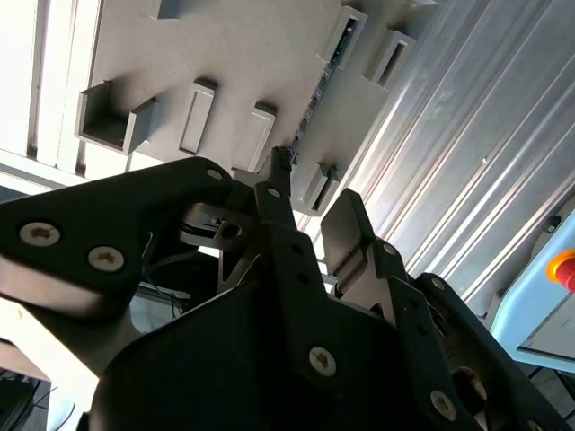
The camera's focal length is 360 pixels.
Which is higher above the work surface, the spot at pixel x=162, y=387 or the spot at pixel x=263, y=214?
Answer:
The spot at pixel x=162, y=387.
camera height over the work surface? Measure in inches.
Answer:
11.0 inches.
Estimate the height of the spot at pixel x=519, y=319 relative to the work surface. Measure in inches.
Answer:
1.6 inches.
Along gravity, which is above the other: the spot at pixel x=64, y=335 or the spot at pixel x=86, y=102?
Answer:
The spot at pixel x=64, y=335.
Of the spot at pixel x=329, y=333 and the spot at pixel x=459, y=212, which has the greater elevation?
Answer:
The spot at pixel x=329, y=333.
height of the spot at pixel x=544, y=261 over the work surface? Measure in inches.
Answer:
1.5 inches.
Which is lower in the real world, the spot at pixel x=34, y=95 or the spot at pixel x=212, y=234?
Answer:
The spot at pixel x=34, y=95.
